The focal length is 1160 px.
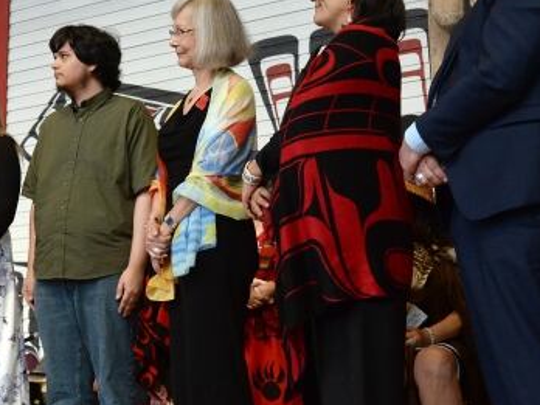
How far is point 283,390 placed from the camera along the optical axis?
357cm

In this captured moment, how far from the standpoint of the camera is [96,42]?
3304 mm

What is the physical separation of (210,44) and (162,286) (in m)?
0.63

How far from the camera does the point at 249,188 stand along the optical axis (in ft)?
8.57

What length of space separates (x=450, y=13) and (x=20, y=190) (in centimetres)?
248

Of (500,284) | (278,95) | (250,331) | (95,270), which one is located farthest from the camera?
(278,95)

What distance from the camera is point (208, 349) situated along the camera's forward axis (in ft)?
9.10

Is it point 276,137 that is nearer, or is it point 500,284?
point 500,284

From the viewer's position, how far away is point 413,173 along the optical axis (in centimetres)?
227

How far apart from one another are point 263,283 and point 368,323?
149 centimetres

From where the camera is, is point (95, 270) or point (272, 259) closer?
point (95, 270)

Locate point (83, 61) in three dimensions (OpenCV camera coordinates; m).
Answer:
(-0.54, -0.40, 3.29)

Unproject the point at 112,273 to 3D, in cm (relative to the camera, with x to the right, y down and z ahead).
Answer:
(-42, 19, 310)

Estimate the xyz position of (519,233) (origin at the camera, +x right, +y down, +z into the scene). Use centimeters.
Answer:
(44, 5, 214)

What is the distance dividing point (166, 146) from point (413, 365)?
106 cm

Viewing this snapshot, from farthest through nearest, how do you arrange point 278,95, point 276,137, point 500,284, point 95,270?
point 278,95 > point 95,270 > point 276,137 > point 500,284

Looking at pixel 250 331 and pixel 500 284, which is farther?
pixel 250 331

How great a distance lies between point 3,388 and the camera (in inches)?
129

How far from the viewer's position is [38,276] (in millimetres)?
3199

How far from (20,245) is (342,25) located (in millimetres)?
4605

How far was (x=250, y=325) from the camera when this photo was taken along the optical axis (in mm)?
3821

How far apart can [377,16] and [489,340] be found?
784 millimetres

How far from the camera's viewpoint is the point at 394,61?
2.52 m
